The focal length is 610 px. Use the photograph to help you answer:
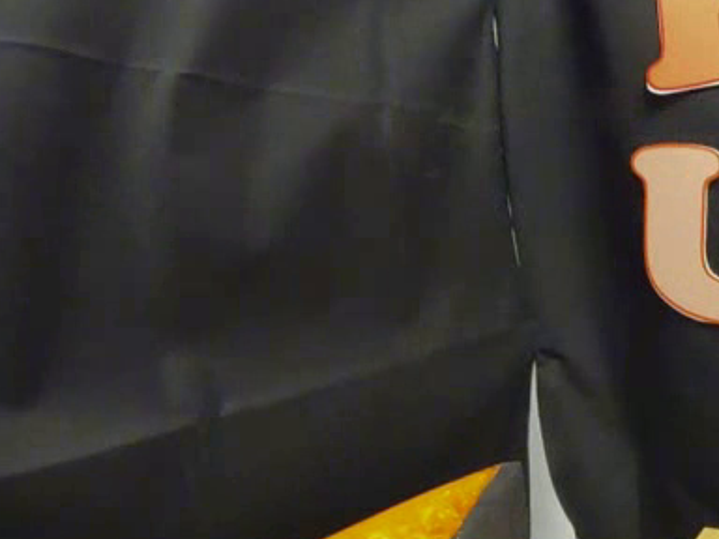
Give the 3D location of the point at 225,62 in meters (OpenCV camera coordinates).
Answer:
(-0.174, -0.248, 0.644)

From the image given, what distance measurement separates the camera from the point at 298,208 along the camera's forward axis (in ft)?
2.343

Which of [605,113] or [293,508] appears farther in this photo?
[605,113]

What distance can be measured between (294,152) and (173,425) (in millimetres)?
369

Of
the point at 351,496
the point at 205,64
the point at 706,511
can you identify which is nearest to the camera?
the point at 205,64

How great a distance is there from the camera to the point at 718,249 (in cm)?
72.6

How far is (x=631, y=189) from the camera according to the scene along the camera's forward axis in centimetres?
85.2

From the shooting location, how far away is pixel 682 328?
31.39 inches

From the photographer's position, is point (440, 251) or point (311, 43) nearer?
point (311, 43)

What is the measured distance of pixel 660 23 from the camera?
0.756 metres

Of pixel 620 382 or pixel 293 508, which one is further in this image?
pixel 620 382

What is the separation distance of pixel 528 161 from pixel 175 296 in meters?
0.646

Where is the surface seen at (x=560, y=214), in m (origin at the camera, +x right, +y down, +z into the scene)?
(0.331, -0.104, 0.941)

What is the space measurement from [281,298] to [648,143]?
0.584m

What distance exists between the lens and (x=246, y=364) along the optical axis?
649 millimetres

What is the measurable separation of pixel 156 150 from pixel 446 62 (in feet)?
1.709

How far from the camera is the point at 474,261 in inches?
36.66

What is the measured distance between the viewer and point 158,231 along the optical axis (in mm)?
593

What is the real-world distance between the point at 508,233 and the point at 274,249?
1.538 ft

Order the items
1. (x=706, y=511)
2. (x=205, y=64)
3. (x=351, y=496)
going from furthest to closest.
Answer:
(x=706, y=511)
(x=351, y=496)
(x=205, y=64)

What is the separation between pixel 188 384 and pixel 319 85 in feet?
1.394

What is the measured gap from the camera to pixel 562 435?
1.029m

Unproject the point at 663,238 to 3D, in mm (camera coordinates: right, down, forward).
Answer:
(443, -50, 791)
